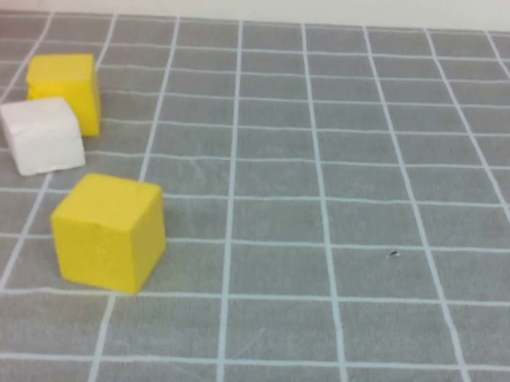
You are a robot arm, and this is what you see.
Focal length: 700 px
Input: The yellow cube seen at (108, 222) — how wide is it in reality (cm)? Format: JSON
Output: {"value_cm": 5.4}
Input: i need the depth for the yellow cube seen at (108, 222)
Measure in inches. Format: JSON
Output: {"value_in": 11.3}
